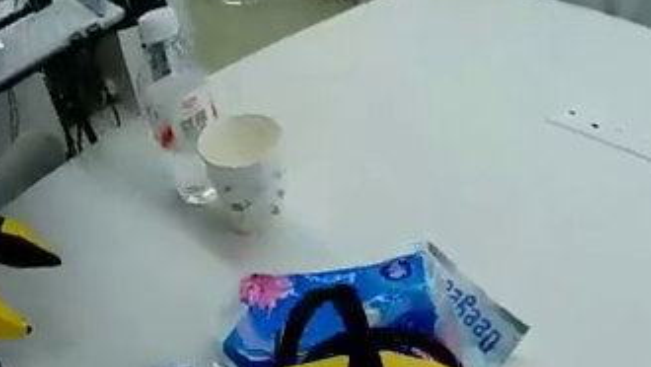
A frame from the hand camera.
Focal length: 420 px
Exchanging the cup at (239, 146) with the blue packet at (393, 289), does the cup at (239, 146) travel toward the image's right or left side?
right
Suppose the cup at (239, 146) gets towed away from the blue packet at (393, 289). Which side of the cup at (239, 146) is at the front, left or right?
left
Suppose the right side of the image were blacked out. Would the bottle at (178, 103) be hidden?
no
